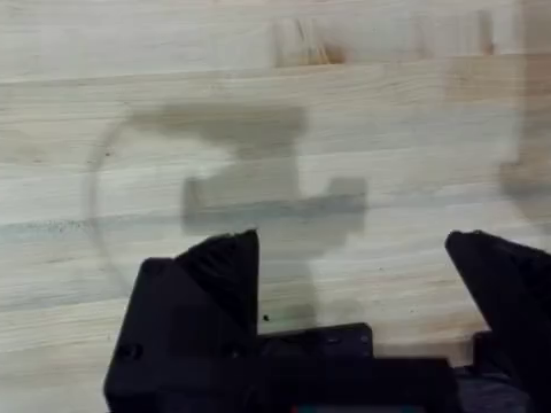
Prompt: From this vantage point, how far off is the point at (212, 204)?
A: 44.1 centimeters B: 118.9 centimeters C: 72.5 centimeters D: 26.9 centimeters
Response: A

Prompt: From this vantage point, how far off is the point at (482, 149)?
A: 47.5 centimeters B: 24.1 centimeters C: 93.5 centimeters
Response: A

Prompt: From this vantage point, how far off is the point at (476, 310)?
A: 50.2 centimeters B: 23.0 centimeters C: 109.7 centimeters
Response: A

